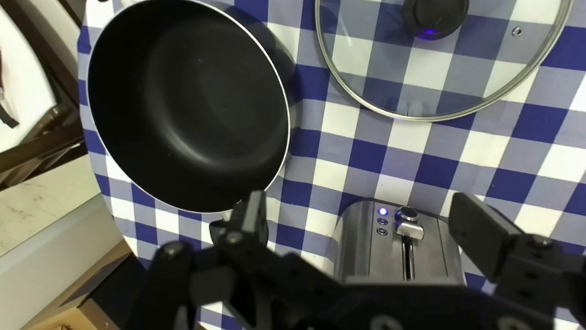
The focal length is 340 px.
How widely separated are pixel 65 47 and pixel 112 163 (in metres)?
0.55

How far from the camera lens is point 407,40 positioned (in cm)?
36.5

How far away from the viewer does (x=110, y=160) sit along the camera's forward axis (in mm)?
573

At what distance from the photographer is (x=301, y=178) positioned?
0.48 m

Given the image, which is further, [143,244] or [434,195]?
[143,244]

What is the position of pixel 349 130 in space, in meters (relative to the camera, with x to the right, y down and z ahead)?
(0.072, -0.045, 0.430)

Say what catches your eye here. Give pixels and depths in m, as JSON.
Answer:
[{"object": "lever", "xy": [409, 230], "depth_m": 0.370}]

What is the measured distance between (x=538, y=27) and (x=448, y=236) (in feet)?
0.76

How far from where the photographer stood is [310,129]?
17.43 inches

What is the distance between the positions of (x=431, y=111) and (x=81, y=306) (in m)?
0.83

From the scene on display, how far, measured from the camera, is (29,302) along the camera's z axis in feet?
3.67

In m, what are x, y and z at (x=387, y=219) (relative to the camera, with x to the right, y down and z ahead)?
(0.113, 0.064, 0.402)

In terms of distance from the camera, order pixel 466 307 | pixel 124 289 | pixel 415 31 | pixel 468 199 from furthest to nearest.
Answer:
pixel 124 289
pixel 415 31
pixel 468 199
pixel 466 307

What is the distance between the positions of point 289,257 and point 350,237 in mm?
304

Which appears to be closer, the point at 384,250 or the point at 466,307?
the point at 466,307

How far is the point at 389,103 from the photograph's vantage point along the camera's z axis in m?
0.40

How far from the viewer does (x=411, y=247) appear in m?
0.36

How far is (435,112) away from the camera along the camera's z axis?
1.279ft
